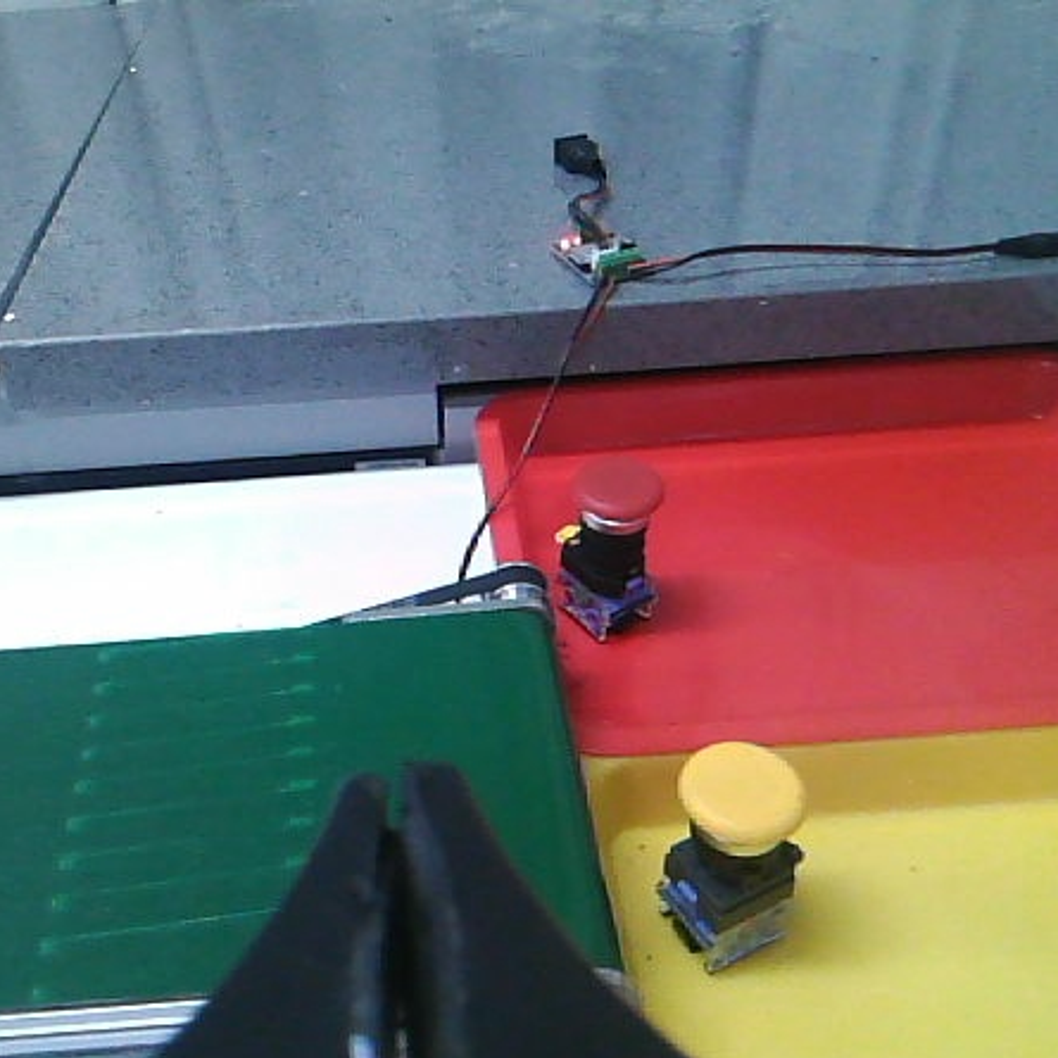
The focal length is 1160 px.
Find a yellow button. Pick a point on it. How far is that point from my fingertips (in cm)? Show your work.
Where the fingertips would meet: pixel (409, 860), depth: about 11.7 cm
Yellow button: pixel (740, 790), depth: about 35.8 cm
Ahead = object depth - fingertip depth = 35.8 - 11.7 = 24.1 cm
Right of the fingertips: about 10.3 cm
Down from the fingertips: about 4.4 cm
Total distance = sqrt(ahead^2 + right^2 + down^2) = sqrt(24.1^2 + 10.3^2 + 4.4^2) = 26.6 cm
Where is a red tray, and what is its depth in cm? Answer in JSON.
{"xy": [899, 548], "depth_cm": 54.9}
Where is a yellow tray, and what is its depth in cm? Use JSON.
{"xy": [956, 987], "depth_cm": 38.2}
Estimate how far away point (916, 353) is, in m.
0.59
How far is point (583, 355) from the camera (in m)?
0.58
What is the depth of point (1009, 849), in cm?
41.8
